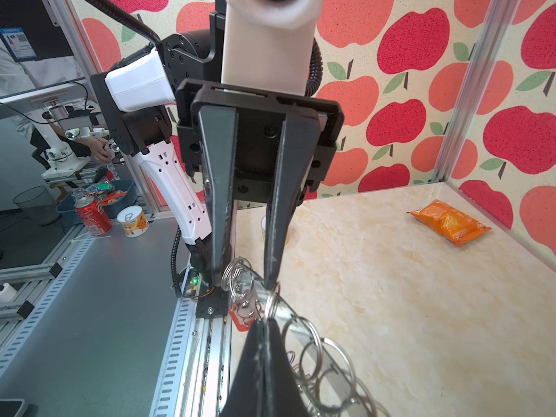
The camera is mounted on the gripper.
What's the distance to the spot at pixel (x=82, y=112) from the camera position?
712mm.

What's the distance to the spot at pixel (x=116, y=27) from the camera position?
525mm.

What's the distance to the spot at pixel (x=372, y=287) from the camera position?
547mm.

